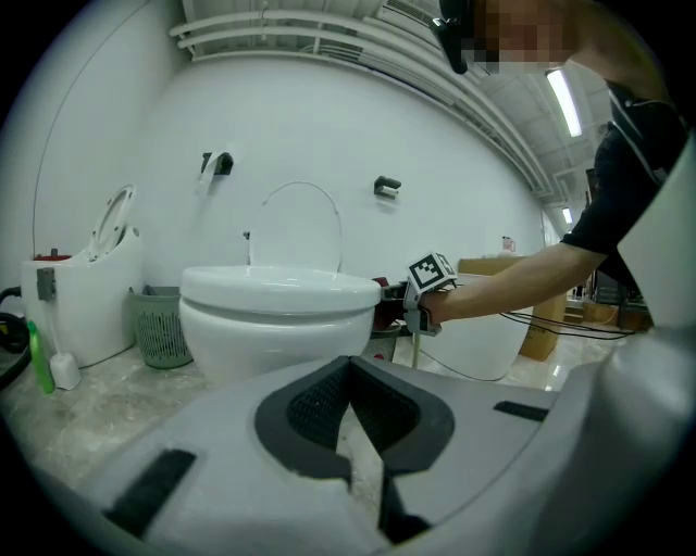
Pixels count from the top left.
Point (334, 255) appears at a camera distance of 63.3 centimeters.
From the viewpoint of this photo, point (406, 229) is 116.0 centimeters away.
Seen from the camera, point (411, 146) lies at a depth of 117.1 centimeters.
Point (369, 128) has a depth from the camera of 105.3 centimeters.
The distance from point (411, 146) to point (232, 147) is 140.6 centimeters.
